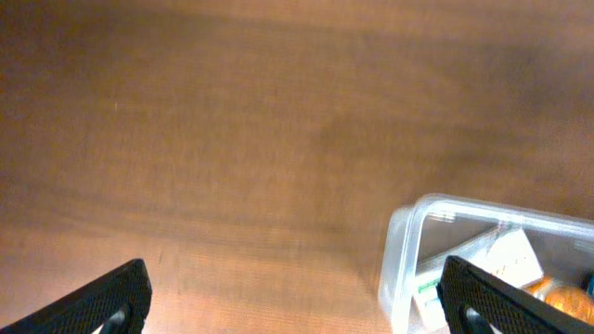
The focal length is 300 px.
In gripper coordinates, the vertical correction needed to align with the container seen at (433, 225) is 0.130 m down.
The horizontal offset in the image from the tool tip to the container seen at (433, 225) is 0.149 m to the right.
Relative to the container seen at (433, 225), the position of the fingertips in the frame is lower.
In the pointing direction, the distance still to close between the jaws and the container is 0.197 m.
